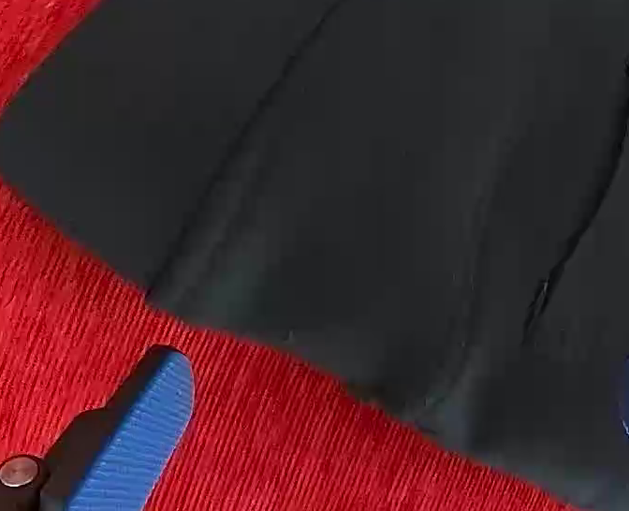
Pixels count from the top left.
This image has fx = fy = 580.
**Which is further off, the spot at <18, 12> or the spot at <490, 135>?**
the spot at <490, 135>

**What's the depth to the spot at <477, 439>? [inches]**
5.0 in

**Depth of the spot at <62, 156> from the viewer? [inches]**
4.0 in

